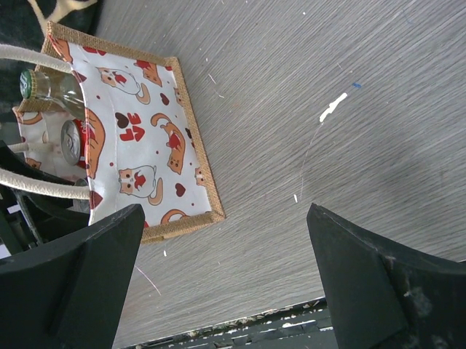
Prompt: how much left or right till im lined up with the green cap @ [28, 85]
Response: 0.184 meters left

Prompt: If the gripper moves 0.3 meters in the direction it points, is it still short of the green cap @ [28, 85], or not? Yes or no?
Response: No

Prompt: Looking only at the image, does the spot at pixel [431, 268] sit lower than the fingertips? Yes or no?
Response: Yes

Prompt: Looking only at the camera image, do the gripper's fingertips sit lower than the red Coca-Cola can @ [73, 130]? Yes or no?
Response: Yes

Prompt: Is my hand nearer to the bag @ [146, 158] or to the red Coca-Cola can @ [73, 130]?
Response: The bag

